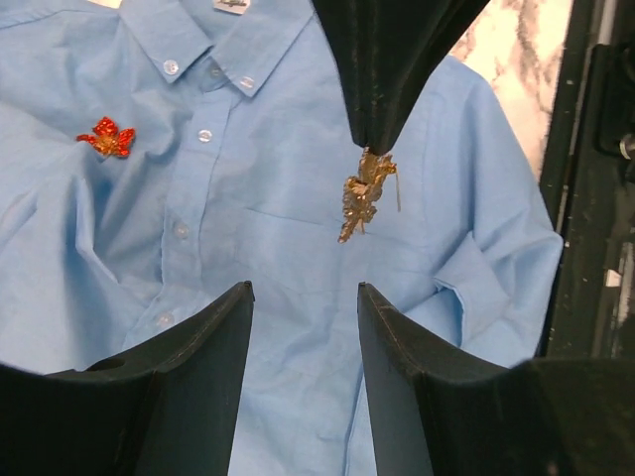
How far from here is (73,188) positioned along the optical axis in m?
0.22

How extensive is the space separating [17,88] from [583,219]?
510mm

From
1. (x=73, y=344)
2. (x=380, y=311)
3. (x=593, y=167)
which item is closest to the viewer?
(x=380, y=311)

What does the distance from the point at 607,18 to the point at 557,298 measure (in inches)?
11.28

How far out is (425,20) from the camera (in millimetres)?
75

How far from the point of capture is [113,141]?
318 mm

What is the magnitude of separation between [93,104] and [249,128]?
13.4cm

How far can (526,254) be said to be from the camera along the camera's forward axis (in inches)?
12.95

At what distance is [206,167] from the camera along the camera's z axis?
1.016 ft

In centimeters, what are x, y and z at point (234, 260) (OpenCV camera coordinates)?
(-6.8, 1.4, 30.8)

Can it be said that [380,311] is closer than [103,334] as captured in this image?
Yes

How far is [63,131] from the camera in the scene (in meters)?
0.32

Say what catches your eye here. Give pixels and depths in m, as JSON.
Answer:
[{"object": "brooch", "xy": [362, 193], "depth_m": 0.126}]

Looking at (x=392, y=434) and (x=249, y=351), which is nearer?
(x=392, y=434)

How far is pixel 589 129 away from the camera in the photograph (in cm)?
37.4

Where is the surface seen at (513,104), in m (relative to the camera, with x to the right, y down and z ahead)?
(0.185, -0.132, 0.369)

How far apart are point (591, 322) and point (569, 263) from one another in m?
0.06

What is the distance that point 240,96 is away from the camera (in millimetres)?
335
